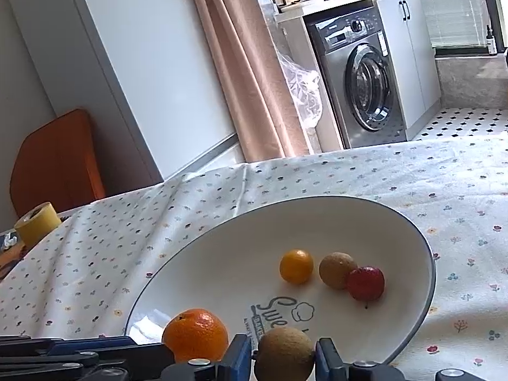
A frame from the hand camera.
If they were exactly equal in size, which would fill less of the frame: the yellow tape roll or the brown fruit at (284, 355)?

the yellow tape roll

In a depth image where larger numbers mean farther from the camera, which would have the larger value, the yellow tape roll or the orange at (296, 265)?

the yellow tape roll

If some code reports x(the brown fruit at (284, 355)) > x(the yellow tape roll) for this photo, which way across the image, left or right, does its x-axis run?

right

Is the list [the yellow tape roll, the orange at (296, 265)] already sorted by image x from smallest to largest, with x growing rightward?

yes

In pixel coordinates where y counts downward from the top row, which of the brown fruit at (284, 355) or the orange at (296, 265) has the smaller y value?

the orange

